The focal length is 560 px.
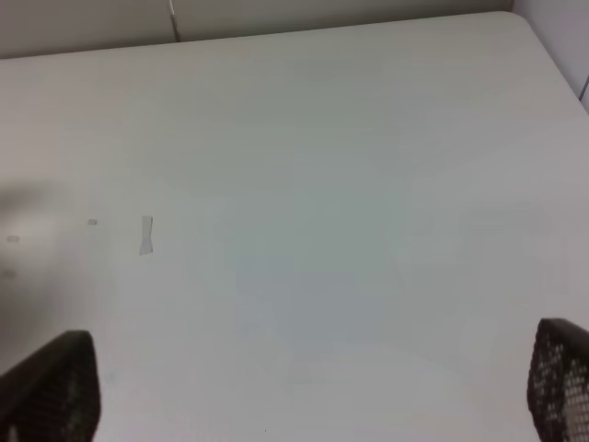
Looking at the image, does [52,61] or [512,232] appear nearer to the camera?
[512,232]

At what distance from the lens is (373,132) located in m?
0.579

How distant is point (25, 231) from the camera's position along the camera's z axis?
0.500m

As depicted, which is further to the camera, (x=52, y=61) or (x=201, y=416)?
(x=52, y=61)

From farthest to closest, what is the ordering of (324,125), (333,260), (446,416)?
(324,125)
(333,260)
(446,416)

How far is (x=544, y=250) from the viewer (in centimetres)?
47.7

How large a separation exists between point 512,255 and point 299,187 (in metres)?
0.196

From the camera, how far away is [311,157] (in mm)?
556

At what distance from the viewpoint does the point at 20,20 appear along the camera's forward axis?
668mm

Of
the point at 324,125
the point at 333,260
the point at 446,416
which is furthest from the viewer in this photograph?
the point at 324,125

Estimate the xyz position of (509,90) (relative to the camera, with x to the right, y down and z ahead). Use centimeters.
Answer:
(23.3, -14.4, 62.0)

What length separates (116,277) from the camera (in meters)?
0.466

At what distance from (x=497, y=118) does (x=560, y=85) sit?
0.099 m

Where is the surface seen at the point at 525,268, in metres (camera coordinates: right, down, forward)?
(0.189, 0.038, 0.466)

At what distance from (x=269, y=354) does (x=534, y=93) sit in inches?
16.42

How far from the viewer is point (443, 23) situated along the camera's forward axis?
0.712 metres

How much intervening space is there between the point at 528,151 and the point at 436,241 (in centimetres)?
15.5

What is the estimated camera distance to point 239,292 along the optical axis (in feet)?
1.489

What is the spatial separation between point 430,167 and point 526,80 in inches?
7.31

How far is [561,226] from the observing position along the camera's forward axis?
494mm

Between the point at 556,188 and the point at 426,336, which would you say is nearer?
the point at 426,336

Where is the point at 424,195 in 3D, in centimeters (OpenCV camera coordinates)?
(11.9, -2.4, 52.0)

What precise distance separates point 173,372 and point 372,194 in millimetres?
237
